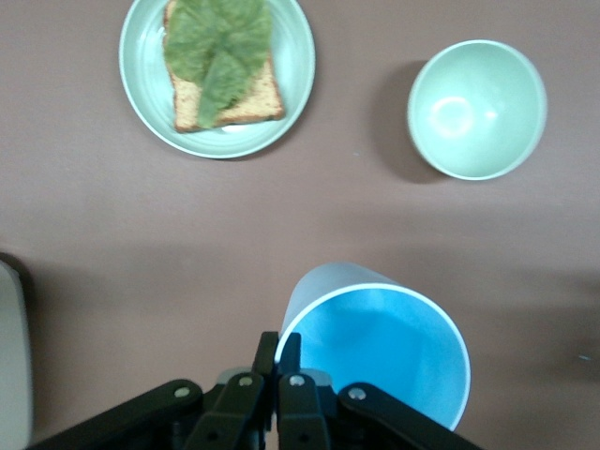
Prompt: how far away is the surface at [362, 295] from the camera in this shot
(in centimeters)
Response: About 21.4 cm from the camera.

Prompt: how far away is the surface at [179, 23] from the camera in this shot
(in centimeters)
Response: About 36.5 cm from the camera.

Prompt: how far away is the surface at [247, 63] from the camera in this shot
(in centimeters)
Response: About 36.5 cm from the camera.

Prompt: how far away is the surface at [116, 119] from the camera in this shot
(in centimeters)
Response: About 39.8 cm from the camera.

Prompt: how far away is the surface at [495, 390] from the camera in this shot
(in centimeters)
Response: About 44.6 cm from the camera.

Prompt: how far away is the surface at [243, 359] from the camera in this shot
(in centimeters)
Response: About 43.2 cm from the camera.

